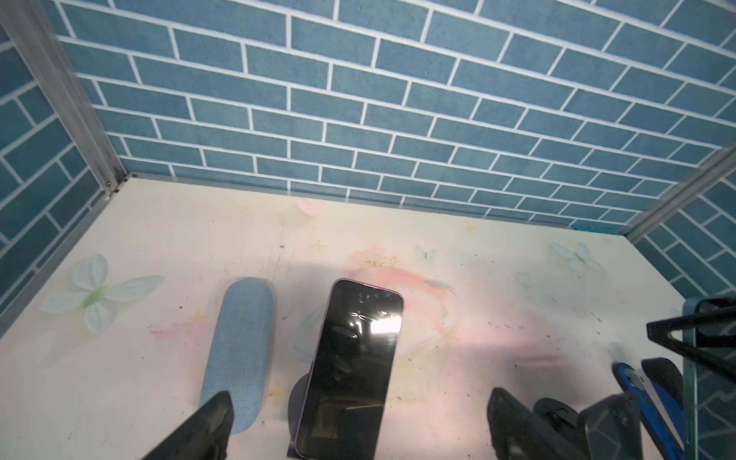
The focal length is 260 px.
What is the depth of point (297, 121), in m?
0.44
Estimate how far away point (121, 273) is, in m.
0.34
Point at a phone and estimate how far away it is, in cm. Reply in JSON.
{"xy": [338, 425], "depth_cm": 22.3}
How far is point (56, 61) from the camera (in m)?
0.34
